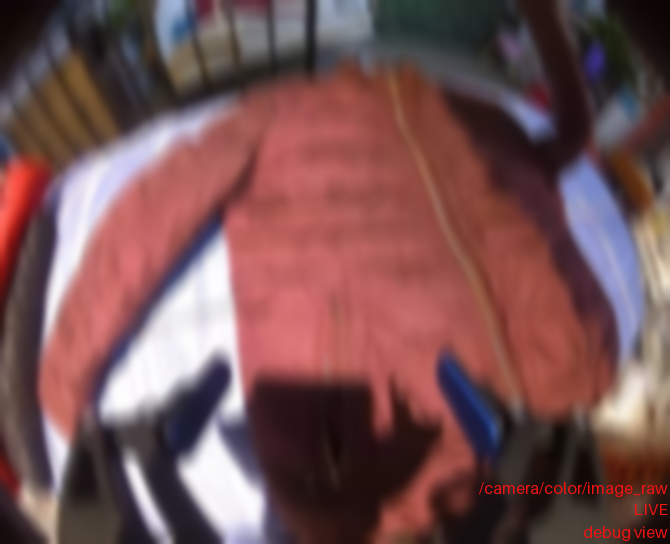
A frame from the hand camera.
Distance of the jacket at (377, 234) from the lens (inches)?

9.7

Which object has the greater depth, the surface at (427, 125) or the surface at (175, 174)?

surface at (427, 125)

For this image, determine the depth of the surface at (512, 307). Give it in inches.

8.5

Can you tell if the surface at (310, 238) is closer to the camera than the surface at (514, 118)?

Yes.

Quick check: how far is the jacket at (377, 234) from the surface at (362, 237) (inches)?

0.6

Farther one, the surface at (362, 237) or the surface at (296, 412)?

surface at (362, 237)

